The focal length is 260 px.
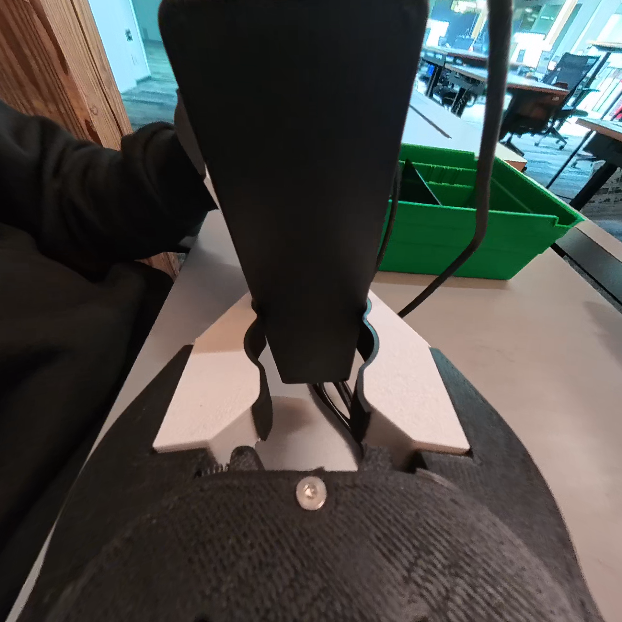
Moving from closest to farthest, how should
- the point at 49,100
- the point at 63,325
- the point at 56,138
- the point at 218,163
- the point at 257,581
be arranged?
the point at 257,581 < the point at 218,163 < the point at 63,325 < the point at 56,138 < the point at 49,100

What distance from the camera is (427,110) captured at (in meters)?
1.05

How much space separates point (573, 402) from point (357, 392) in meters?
0.31

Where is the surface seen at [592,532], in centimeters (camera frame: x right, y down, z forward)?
(19.8, 15.6, 18.4)

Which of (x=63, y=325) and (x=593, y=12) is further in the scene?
(x=593, y=12)

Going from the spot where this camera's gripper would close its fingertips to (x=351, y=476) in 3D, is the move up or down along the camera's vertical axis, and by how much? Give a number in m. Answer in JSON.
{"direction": "down", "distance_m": 0.047}

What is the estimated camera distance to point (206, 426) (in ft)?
0.21

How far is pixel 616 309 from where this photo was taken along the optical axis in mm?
361

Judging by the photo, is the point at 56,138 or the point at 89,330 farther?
the point at 56,138

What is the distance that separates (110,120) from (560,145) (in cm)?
610.3

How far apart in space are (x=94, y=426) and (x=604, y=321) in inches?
22.38

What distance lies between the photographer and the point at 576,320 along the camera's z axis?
334 millimetres

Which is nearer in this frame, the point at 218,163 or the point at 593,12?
the point at 218,163

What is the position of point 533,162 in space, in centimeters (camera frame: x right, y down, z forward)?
(294.6, -197.2, 345.7)

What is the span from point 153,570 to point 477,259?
1.300 feet

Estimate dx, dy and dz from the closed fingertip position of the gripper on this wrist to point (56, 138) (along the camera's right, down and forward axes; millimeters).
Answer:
(-265, -165, 119)

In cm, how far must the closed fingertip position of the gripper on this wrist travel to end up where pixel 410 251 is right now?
22.2

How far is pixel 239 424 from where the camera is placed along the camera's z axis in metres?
0.07

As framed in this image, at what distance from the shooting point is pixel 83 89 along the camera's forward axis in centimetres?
55.4

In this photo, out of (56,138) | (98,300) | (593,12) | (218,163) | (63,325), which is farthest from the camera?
(593,12)

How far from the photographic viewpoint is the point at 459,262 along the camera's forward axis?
126 mm

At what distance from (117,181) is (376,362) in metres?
0.32

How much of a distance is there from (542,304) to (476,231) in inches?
12.91

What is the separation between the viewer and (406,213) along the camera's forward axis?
0.28 metres

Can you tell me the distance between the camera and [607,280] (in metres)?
0.40

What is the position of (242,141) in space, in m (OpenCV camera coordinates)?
(-0.017, -0.041, 0.063)

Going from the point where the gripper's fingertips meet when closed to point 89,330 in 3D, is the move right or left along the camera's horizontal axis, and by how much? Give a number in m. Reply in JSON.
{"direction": "left", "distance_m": 0.176}
